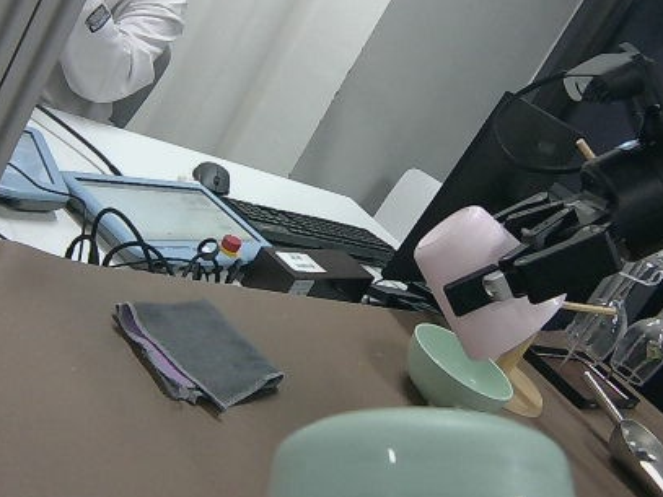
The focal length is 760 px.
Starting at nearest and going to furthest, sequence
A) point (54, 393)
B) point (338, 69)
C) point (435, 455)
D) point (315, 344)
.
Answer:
point (435, 455)
point (54, 393)
point (315, 344)
point (338, 69)

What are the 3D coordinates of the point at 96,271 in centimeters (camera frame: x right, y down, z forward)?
(-22.4, 2.1, 73.7)

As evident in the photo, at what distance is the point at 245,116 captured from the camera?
2736 mm

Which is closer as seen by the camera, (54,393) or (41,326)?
(54,393)

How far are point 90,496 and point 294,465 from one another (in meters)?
0.406

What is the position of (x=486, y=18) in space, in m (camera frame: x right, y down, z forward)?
(0.575, -0.853, 2.749)

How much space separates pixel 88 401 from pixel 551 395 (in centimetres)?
75.9

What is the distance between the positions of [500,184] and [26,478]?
83.9cm

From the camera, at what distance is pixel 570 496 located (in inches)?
5.30

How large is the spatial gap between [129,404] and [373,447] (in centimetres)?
50.2

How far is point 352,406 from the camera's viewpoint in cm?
77.6

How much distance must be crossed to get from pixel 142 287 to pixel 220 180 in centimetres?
69.8

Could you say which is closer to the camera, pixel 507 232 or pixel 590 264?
pixel 590 264

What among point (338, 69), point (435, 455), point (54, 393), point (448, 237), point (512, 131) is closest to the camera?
point (435, 455)

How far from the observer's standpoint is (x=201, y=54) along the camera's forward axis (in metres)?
2.845

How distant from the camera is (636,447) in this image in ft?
3.342

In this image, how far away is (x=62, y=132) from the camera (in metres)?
1.286

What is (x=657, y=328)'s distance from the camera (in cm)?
121.7

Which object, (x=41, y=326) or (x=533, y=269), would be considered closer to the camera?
(x=533, y=269)

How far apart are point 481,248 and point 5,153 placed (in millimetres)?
383

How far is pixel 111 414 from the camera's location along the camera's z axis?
57.2 cm

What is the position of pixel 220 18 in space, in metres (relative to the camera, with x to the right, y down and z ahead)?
(-0.414, -0.858, 2.798)

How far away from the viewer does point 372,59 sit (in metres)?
2.515
